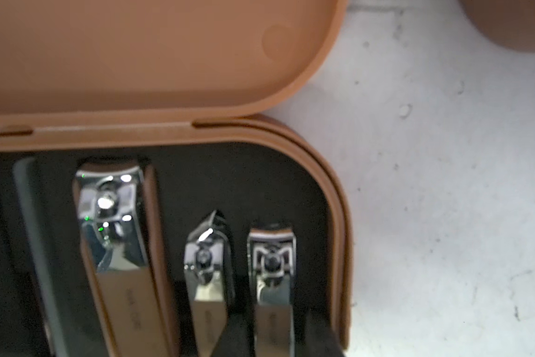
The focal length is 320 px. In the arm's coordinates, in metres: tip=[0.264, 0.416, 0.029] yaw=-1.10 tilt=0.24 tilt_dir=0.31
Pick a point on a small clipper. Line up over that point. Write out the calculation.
Small clipper: at (271, 267)
Spot straight below the gripper: (275, 332)
Gap right in the image ≈ -0.002 m
Gap up in the image ≈ 0.023 m
Image right, in the arm's axes = (cos(yaw), sin(yaw)) = (cos(-1.10), sin(-1.10)) = (0.454, -0.891)
Image up, in the arm's axes = (-sin(yaw), cos(yaw)) = (0.891, 0.454)
Move = gap right * image right + gap up * image up = -0.002 * (0.454, -0.891) + 0.023 * (0.891, 0.454) = (0.020, 0.012) m
Target = tip + move = (0.264, 0.416) + (0.020, 0.012) = (0.284, 0.428) m
Distance to move = sqrt(0.020^2 + 0.012^2) = 0.023 m
Already lined up (within 0.02 m)? 0.023 >= 0.02, so no
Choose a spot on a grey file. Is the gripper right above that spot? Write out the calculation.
Grey file: at (44, 267)
Spot straight below the gripper: (275, 332)
Gap right in the image ≈ -0.062 m
Gap up in the image ≈ 0.025 m
Image right, in the arm's axes = (cos(yaw), sin(yaw)) = (cos(-1.10), sin(-1.10)) = (0.454, -0.891)
Image up, in the arm's axes = (-sin(yaw), cos(yaw)) = (0.891, 0.454)
Move = gap right * image right + gap up * image up = -0.062 * (0.454, -0.891) + 0.025 * (0.891, 0.454) = (-0.006, 0.067) m
Target = tip + move = (0.264, 0.416) + (-0.006, 0.067) = (0.258, 0.483) m
Distance to move = sqrt((-0.006)^2 + 0.067^2) = 0.067 m
Lined up (within 0.02 m)? 0.067 >= 0.02, so no
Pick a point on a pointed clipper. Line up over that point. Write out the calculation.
Pointed clipper: at (208, 267)
Spot straight below the gripper: (275, 332)
Gap right in the image ≈ -0.018 m
Gap up in the image ≈ 0.024 m
Image right, in the arm's axes = (cos(yaw), sin(yaw)) = (cos(-1.10), sin(-1.10)) = (0.454, -0.891)
Image up, in the arm's axes = (-sin(yaw), cos(yaw)) = (0.891, 0.454)
Move = gap right * image right + gap up * image up = -0.018 * (0.454, -0.891) + 0.024 * (0.891, 0.454) = (0.013, 0.027) m
Target = tip + move = (0.264, 0.416) + (0.013, 0.027) = (0.277, 0.443) m
Distance to move = sqrt(0.013^2 + 0.027^2) = 0.030 m
Already lined up (within 0.02 m)? 0.030 >= 0.02, so no
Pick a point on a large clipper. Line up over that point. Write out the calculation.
Large clipper: at (126, 290)
Spot straight below the gripper: (275, 332)
Gap right in the image ≈ -0.039 m
Gap up in the image ≈ 0.020 m
Image right, in the arm's axes = (cos(yaw), sin(yaw)) = (cos(-1.10), sin(-1.10)) = (0.454, -0.891)
Image up, in the arm's axes = (-sin(yaw), cos(yaw)) = (0.891, 0.454)
Move = gap right * image right + gap up * image up = -0.039 * (0.454, -0.891) + 0.020 * (0.891, 0.454) = (0.000, 0.044) m
Target = tip + move = (0.264, 0.416) + (0.000, 0.044) = (0.264, 0.460) m
Distance to move = sqrt(0.000^2 + 0.044^2) = 0.044 m
Already lined up (within 0.02 m)? 0.044 >= 0.02, so no
